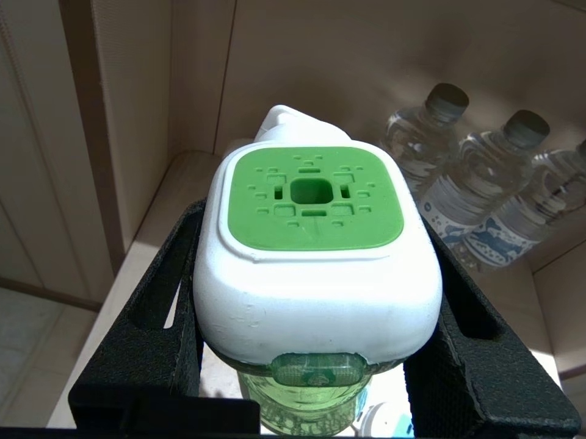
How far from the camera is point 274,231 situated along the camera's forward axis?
0.076m

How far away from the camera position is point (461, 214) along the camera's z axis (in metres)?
0.397

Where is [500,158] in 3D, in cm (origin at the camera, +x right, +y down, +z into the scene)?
(18.3, -5.4, 36.2)

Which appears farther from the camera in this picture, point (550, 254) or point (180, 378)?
point (550, 254)

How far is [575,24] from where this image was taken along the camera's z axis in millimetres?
323

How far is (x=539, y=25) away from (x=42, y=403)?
1140mm

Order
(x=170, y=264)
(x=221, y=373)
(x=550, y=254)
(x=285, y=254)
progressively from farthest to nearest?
1. (x=550, y=254)
2. (x=221, y=373)
3. (x=170, y=264)
4. (x=285, y=254)

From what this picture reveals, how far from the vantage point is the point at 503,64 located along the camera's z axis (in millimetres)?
353

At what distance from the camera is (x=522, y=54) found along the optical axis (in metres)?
0.344

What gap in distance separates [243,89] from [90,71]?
20.1 cm

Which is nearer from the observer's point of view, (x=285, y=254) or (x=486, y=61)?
(x=285, y=254)

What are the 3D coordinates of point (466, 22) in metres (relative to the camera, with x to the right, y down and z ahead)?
(0.139, -0.159, 0.330)

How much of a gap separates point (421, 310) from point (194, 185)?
398 millimetres

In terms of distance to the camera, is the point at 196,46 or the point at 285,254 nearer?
the point at 285,254

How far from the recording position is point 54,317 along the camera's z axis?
1002 mm

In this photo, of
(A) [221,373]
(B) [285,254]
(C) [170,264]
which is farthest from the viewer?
(A) [221,373]

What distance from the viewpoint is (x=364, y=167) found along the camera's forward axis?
0.090 meters

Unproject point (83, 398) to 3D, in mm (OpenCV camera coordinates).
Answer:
(-36, 31, 65)

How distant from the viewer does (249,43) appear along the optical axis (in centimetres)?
36.6

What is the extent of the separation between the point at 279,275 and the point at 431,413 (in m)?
0.046

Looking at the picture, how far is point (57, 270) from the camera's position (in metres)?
0.911

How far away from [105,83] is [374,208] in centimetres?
21.1

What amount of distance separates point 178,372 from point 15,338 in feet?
3.777
